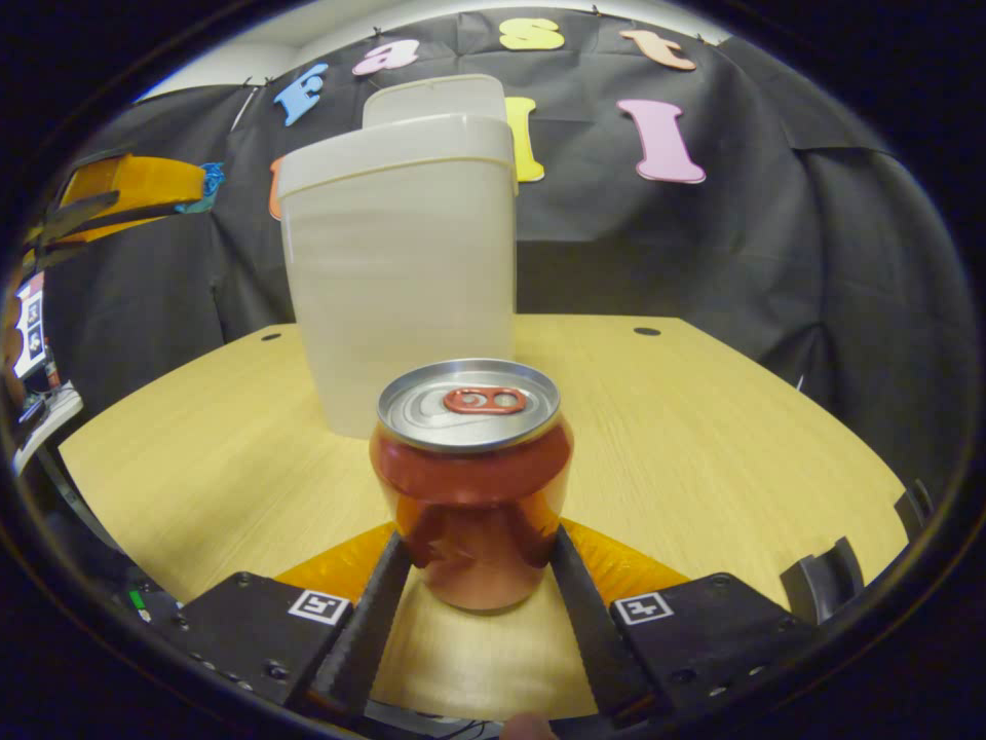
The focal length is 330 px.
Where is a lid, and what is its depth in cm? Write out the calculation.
Pixel: (462, 404)
Opposite edges: (378, 405), (558, 405)
Apparent span = 558 - 378 = 180 px
True span ≈ 5.5 cm
Depth = focal length × true span / apparent span = 330 × 5.5 / 180 = 10.1 cm
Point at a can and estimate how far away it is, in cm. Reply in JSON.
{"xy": [470, 445], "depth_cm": 8.1}
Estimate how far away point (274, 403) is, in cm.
36.8
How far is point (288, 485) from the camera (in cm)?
22.5
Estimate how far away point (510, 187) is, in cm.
21.5
